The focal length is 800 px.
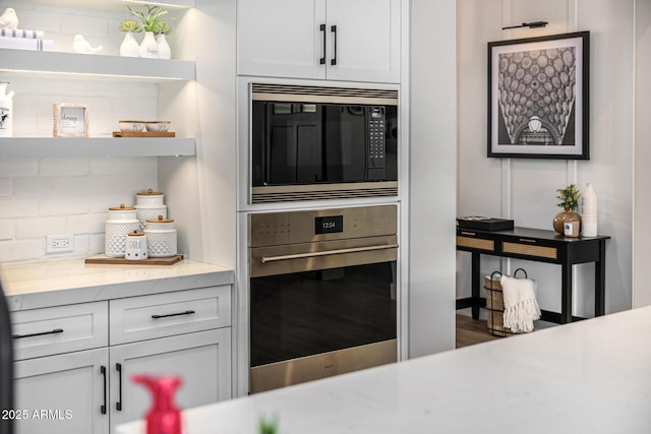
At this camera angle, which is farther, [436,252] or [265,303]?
[436,252]

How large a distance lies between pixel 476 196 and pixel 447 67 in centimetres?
254

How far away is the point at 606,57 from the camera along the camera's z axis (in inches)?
210

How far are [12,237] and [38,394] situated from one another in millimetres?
834

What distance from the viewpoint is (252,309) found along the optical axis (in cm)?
328

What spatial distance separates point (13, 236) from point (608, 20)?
3.99 metres

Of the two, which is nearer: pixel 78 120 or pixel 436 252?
pixel 78 120

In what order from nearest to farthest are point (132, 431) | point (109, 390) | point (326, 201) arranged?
1. point (132, 431)
2. point (109, 390)
3. point (326, 201)

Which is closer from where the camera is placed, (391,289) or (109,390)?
(109,390)

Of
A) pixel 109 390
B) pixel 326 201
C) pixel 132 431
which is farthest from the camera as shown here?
pixel 326 201

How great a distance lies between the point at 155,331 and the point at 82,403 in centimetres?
37

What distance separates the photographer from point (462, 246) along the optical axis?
5883 millimetres

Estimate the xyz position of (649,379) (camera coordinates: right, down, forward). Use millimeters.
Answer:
(624, 314, 1533)

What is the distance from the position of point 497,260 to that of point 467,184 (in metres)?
0.67

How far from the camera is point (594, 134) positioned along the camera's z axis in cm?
543

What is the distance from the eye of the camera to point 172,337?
3.11 meters

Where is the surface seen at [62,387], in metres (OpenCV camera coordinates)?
(-0.94, 0.61, 2.84)

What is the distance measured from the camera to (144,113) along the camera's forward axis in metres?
3.66

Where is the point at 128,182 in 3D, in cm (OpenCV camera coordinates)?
(-91, -16, 366)

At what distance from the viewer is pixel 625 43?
17.1 feet

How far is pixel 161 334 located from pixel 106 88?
1.18m

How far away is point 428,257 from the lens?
153 inches

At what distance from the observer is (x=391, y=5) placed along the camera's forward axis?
3.67 metres
